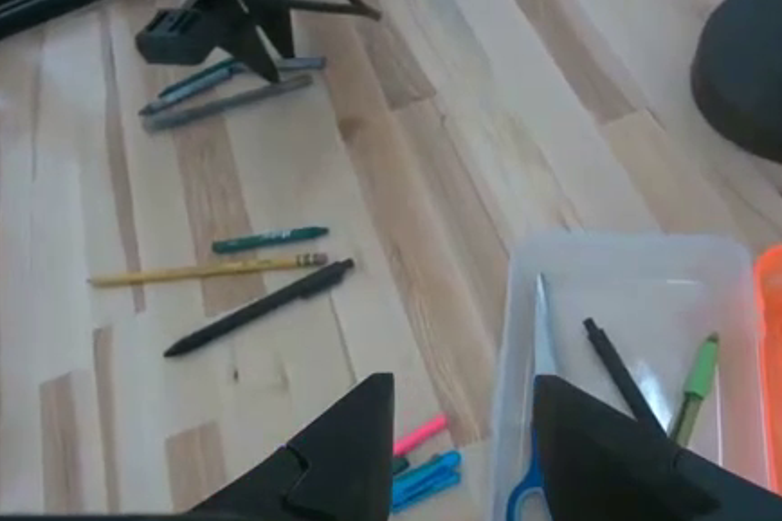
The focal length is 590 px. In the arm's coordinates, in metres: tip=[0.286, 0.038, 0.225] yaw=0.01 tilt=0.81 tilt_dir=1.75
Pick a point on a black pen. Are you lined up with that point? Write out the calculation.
Black pen: at (620, 368)
Going straight down, the gripper lands at: (505, 508)
Offset right in the picture ≈ 0.071 m
Offset up in the picture ≈ 0.075 m
Picture right, in the arm's axes = (cos(yaw), sin(yaw)) = (cos(0.01), sin(0.01)) = (1.000, 0.010)
Picture up, in the arm's axes = (-sin(yaw), cos(yaw)) = (-0.010, 1.000)
Move = offset right · picture right + offset up · picture up = 0.071 · (1.000, 0.010) + 0.075 · (-0.010, 1.000) = (0.070, 0.076) m
New position = tip + move = (0.286, 0.038) + (0.070, 0.076) = (0.356, 0.114) m
Length of the move = √(0.070² + 0.076²) = 0.103 m
Lined up (within 0.02 m)? 0.103 ≥ 0.02, so no
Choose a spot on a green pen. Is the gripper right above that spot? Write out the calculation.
Green pen: at (696, 381)
Going straight down, the gripper lands at: (505, 508)
Offset right in the picture ≈ 0.108 m
Offset up in the picture ≈ 0.063 m
Picture right, in the arm's axes = (cos(yaw), sin(yaw)) = (cos(0.01), sin(0.01)) = (1.000, 0.010)
Picture up, in the arm's axes = (-sin(yaw), cos(yaw)) = (-0.010, 1.000)
Move = offset right · picture right + offset up · picture up = 0.108 · (1.000, 0.010) + 0.063 · (-0.010, 1.000) = (0.107, 0.064) m
New position = tip + move = (0.286, 0.038) + (0.107, 0.064) = (0.393, 0.102) m
Length of the move = √(0.107² + 0.064²) = 0.125 m
Lined up (within 0.02 m)? 0.125 ≥ 0.02, so no
